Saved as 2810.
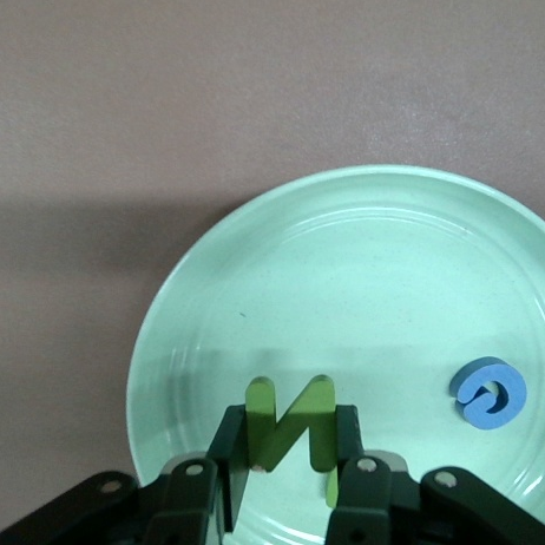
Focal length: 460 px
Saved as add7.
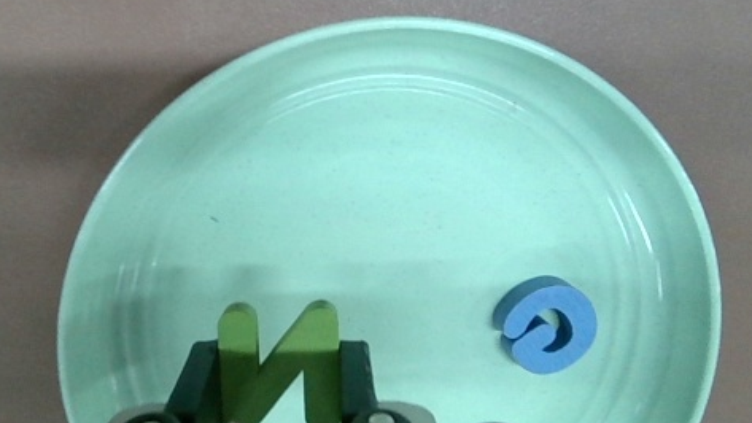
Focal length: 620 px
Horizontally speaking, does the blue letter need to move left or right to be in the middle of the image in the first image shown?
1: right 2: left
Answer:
2
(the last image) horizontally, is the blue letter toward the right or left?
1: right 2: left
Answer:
1
